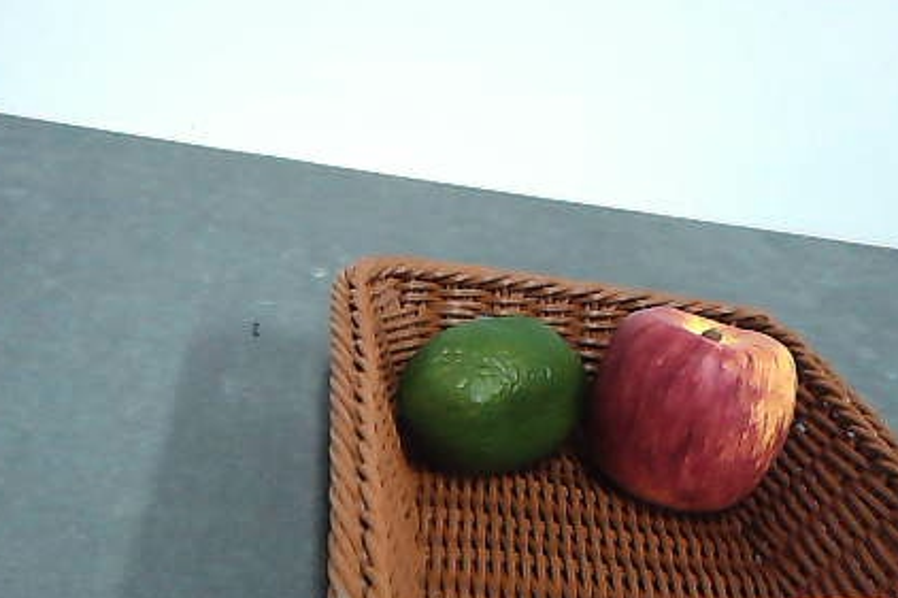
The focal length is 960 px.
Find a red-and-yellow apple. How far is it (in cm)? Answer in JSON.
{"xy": [692, 392], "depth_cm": 33.6}
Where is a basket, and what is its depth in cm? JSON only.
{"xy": [460, 556], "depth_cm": 32.9}
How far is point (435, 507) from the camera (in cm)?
35.1
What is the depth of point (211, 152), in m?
0.711
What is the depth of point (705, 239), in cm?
71.9
